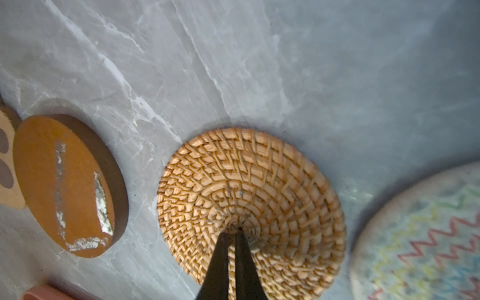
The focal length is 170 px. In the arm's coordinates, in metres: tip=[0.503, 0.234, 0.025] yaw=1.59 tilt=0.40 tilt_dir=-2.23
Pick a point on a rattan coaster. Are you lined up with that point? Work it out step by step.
Rattan coaster: pixel (247, 182)
Going straight down, the gripper lands at: (236, 231)
Error right in the image ~ 0.008 m
Error up in the image ~ 0.034 m
Image right, in the arm's axes = (cos(yaw), sin(yaw)) = (cos(1.59), sin(1.59)) = (-0.019, 1.000)
Image up, in the arm's axes = (-sin(yaw), cos(yaw)) = (-1.000, -0.019)
Move = error right * image right + error up * image up = 0.008 * (-0.019, 1.000) + 0.034 * (-1.000, -0.019) = (-0.034, 0.007) m
Target = tip + move = (0.503, 0.234) + (-0.034, 0.007) = (0.469, 0.241) m
Length of the move = sqrt((-0.034)**2 + 0.007**2) = 0.035 m
Lined up (within 0.02 m)? 0.035 >= 0.02, so no
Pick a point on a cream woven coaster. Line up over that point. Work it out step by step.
Cream woven coaster: pixel (428, 234)
Going straight down, the gripper lands at: (236, 231)
Error right in the image ~ 0.082 m
Error up in the image ~ 0.022 m
Image right, in the arm's axes = (cos(yaw), sin(yaw)) = (cos(1.59), sin(1.59)) = (-0.019, 1.000)
Image up, in the arm's axes = (-sin(yaw), cos(yaw)) = (-1.000, -0.019)
Move = error right * image right + error up * image up = 0.082 * (-0.019, 1.000) + 0.022 * (-1.000, -0.019) = (-0.024, 0.082) m
Target = tip + move = (0.503, 0.234) + (-0.024, 0.082) = (0.479, 0.316) m
Length of the move = sqrt((-0.024)**2 + 0.082**2) = 0.085 m
Lined up before moving (within 0.02 m)? 0.085 >= 0.02, so no
